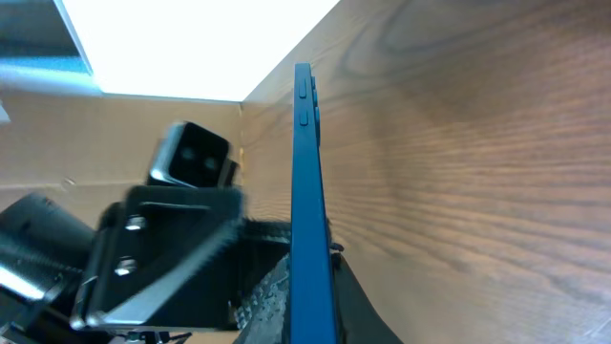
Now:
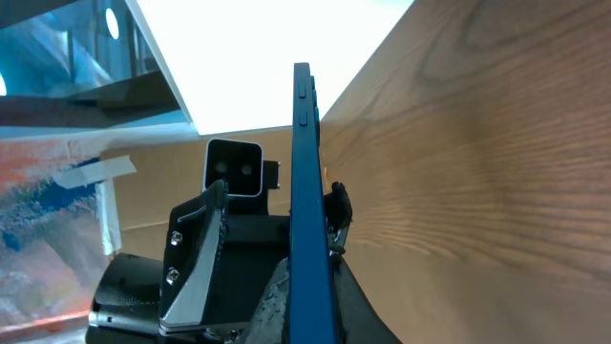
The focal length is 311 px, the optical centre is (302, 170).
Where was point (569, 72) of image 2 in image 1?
[460, 85]
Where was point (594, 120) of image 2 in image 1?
[471, 131]
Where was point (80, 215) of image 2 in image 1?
out of view
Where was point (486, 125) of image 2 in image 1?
[390, 124]
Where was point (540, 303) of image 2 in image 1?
[411, 288]
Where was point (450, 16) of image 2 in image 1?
[375, 15]
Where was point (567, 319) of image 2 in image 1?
[428, 302]
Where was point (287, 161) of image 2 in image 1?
hidden
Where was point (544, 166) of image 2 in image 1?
[431, 167]
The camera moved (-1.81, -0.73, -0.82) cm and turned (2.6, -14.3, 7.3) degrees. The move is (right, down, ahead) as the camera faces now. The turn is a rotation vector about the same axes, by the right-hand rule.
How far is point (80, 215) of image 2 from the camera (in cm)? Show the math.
Match in image 1: out of view, so can't triangulate
Estimated depth ~ 78.8 cm
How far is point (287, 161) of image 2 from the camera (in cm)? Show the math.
Match in image 1: hidden, so can't triangulate
Estimated depth ~ 90.6 cm
